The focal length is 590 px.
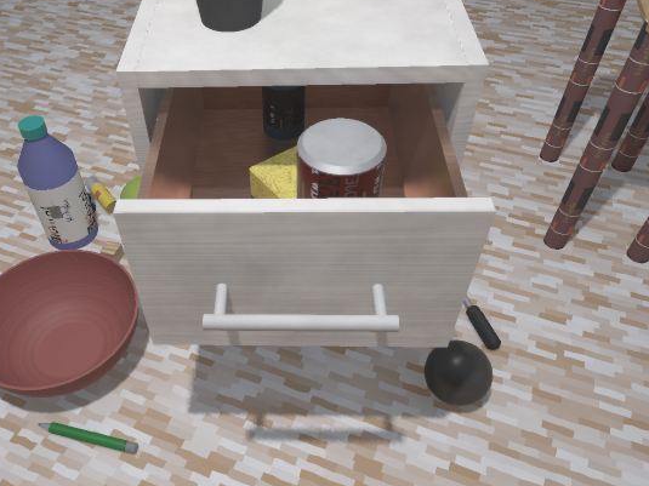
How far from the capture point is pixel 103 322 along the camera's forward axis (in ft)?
2.210

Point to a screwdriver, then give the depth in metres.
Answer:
(482,325), 0.690 metres

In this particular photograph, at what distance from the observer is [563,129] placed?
877 millimetres

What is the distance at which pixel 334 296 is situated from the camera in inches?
16.48

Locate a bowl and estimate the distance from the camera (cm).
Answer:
(52, 322), 67.0 cm

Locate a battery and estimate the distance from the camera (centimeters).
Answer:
(101, 194), 80.5 centimeters

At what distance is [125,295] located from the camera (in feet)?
2.167

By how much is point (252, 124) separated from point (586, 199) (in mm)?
401

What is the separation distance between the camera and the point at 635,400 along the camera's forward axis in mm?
654

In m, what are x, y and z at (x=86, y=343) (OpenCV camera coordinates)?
(-0.276, 0.117, 0.656)

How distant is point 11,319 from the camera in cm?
64.4

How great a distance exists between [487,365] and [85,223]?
0.515 metres

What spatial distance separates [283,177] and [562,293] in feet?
1.319

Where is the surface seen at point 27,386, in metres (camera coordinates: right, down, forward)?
(-0.319, 0.154, 0.598)

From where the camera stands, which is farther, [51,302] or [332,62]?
[51,302]

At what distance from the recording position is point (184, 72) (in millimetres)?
432

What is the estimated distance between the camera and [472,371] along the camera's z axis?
0.594 metres

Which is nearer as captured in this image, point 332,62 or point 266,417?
point 332,62

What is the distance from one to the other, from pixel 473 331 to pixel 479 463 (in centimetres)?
15.8

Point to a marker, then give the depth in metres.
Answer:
(90, 436), 0.573 metres
